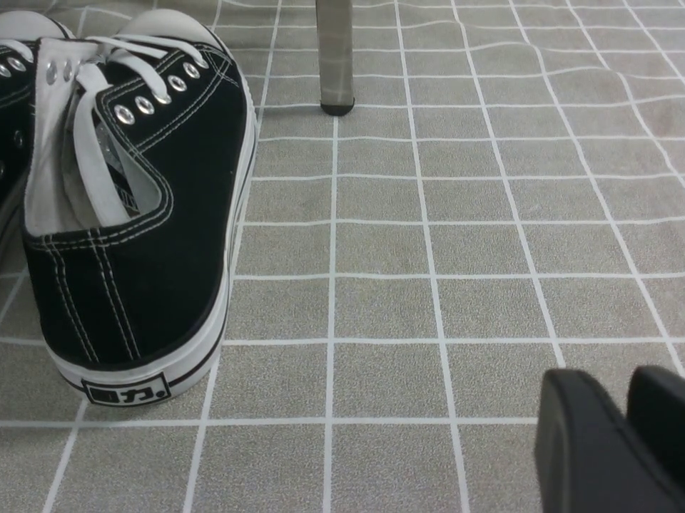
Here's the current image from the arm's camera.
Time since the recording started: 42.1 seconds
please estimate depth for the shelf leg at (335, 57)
~38.4 cm
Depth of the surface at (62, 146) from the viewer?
~27.3 cm
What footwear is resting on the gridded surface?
Black and white sneakers
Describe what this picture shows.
Black canvas sneakers with white laces sit on a grey surface with a white grid, near a metal leg, with dark gripper fingers at the lower right.
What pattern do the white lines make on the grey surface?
A grid of squares
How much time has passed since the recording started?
42.1 seconds have passed since the recording started.
